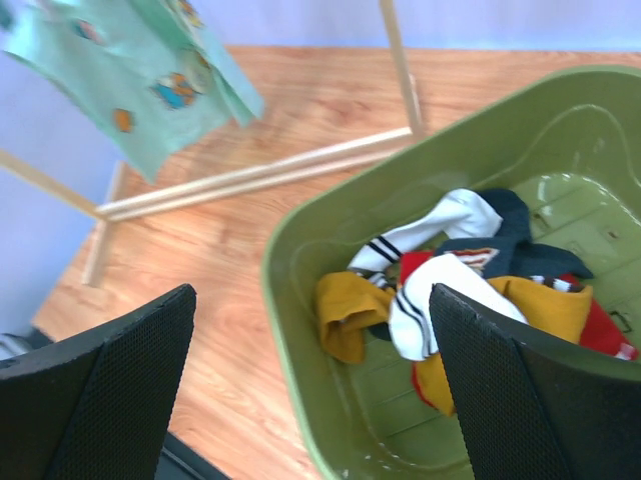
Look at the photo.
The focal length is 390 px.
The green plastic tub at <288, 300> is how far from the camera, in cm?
38.5 cm
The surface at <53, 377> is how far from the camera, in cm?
6.8 cm
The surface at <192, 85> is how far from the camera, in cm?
55.4 cm
